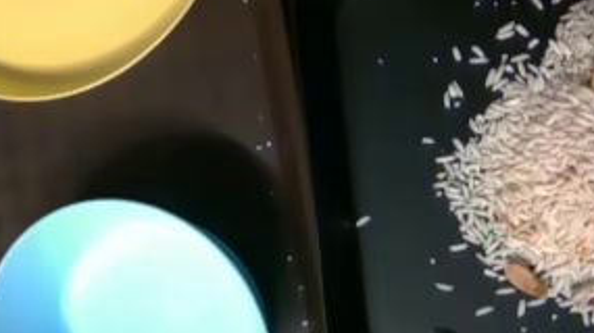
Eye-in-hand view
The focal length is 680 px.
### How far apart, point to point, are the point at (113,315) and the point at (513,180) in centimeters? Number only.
16.9

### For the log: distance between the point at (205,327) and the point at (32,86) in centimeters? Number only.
13.2

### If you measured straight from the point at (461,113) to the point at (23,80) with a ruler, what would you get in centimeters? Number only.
18.7

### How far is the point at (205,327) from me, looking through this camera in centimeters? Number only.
28.3

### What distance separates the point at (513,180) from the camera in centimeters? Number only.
26.5

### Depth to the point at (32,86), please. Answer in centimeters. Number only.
29.0

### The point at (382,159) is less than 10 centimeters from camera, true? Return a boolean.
false

